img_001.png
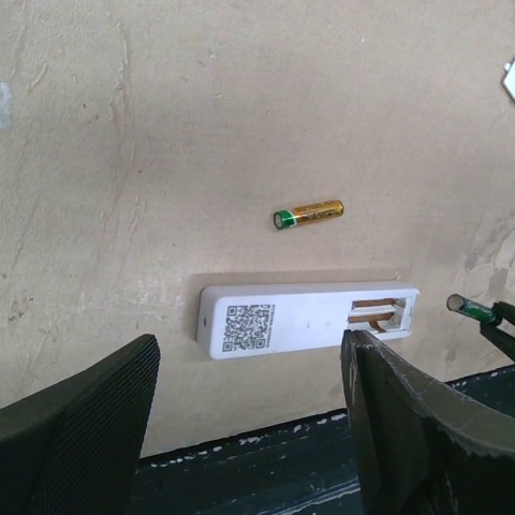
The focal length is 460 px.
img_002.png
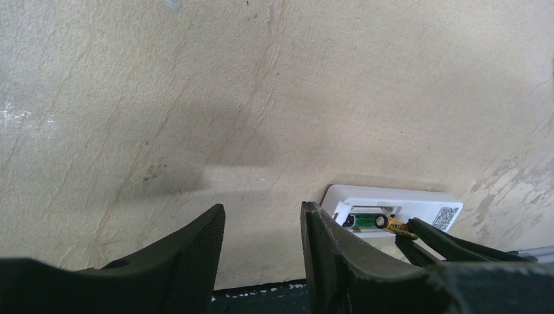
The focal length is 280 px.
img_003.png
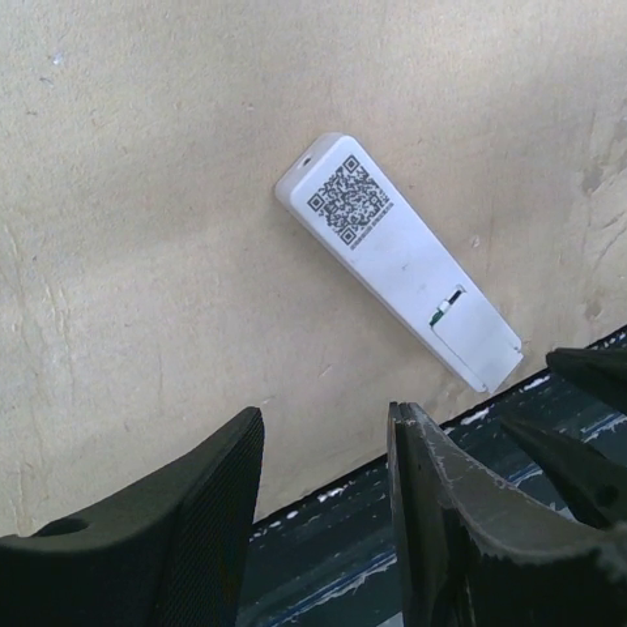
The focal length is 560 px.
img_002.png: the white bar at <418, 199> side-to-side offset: Right 118 mm.
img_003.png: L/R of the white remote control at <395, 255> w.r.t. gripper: Right.
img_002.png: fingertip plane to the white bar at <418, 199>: 44 mm.
